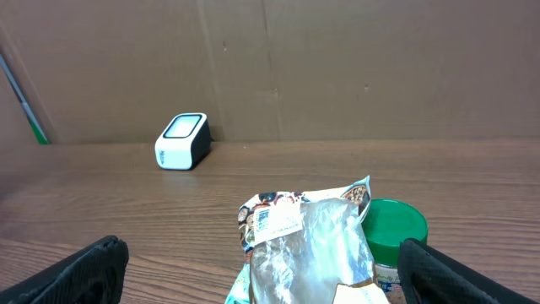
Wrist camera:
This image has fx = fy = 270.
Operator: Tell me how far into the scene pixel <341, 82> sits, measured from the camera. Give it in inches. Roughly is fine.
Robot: 23
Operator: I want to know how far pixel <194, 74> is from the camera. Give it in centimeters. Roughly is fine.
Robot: 66
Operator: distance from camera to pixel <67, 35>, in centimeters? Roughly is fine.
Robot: 72
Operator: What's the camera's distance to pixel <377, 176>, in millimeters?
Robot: 468
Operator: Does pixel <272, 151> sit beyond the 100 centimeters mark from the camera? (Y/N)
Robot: N
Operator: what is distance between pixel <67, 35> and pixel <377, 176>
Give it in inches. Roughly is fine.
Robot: 33
